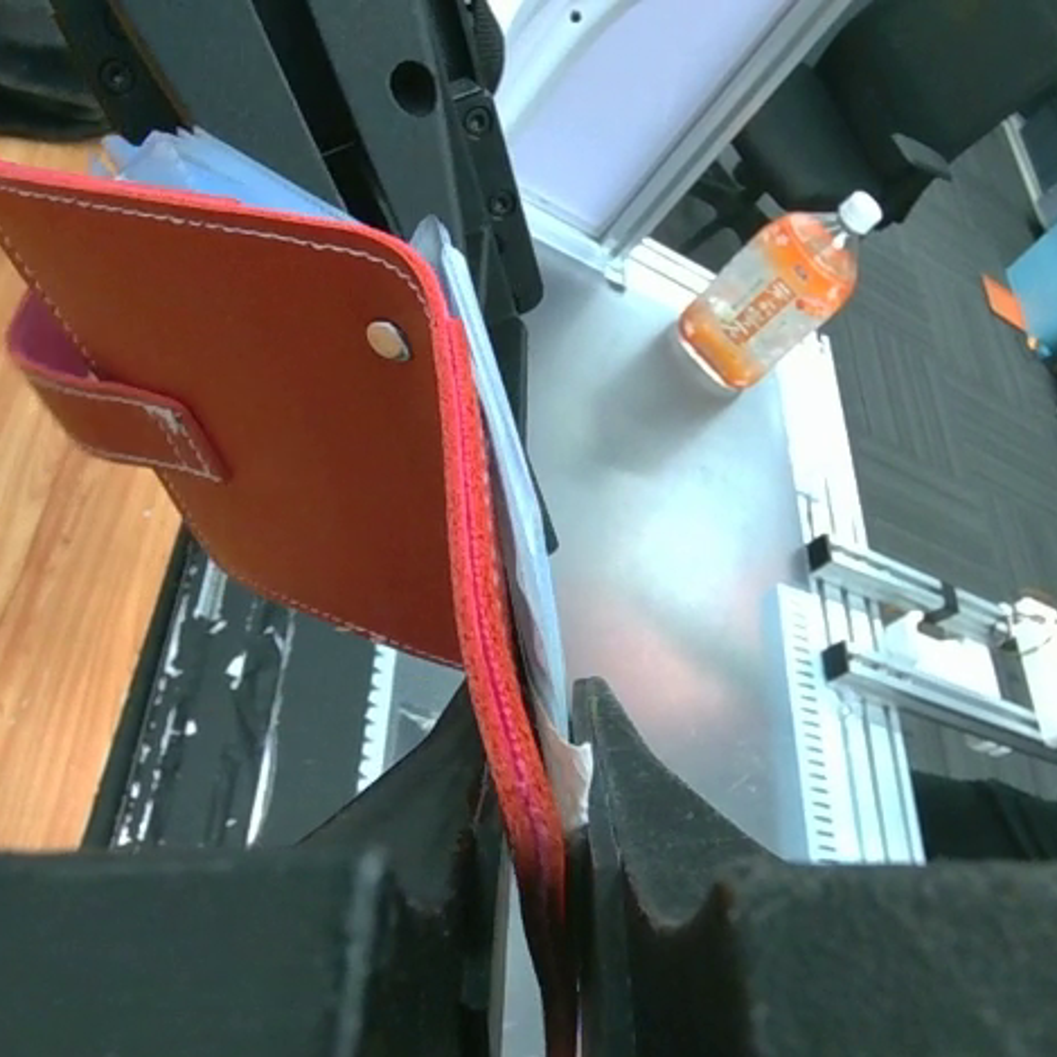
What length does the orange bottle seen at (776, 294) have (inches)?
Around 8.0 in
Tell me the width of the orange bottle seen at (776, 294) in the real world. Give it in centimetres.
Around 9.1 cm
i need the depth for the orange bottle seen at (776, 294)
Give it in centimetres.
Around 83.3 cm
